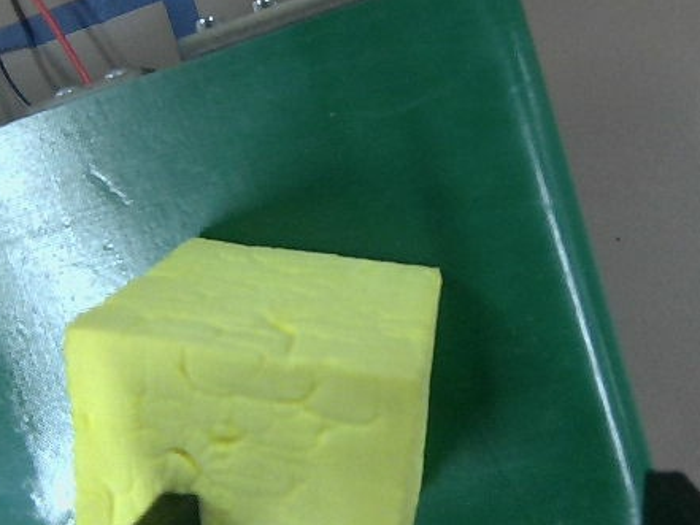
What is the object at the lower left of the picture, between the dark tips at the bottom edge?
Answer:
A yellow foam-like block
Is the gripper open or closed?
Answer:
The gripper looks open, with its two dark tips apart at the bottom edge.
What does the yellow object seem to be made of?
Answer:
It seems to be made of soft foam or sponge.
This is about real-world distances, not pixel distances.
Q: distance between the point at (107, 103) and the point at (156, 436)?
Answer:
3.2 inches
